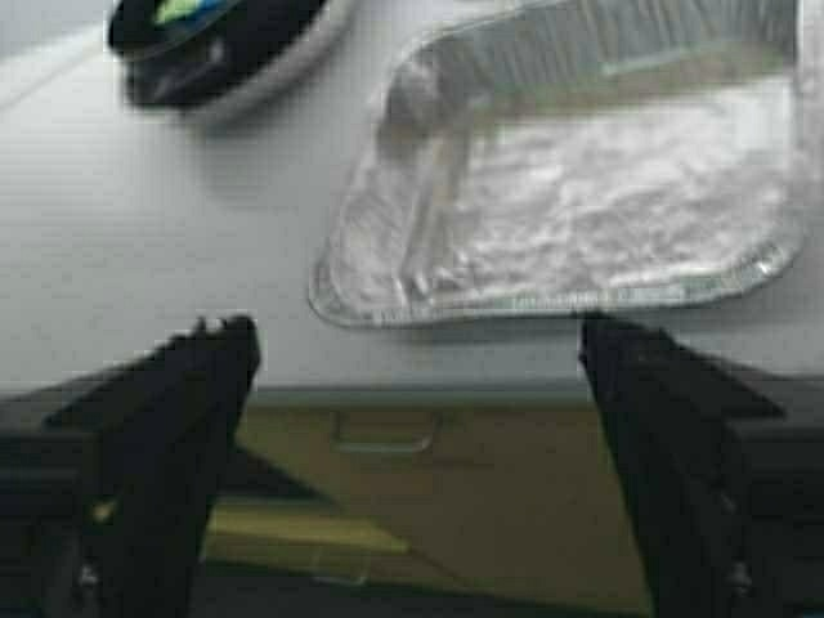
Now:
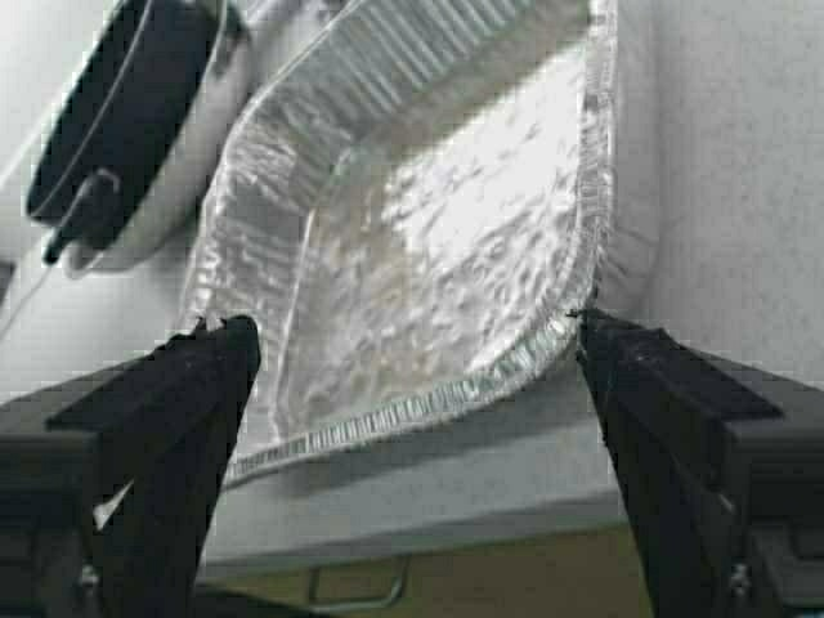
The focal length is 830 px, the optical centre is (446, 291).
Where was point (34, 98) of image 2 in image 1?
out of view
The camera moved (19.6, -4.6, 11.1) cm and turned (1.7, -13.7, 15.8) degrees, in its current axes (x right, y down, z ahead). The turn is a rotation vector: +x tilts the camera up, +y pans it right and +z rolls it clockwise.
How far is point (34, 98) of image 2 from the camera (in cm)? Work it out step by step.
In image 1: out of view, so can't triangulate
Depth ≈ 98.8 cm
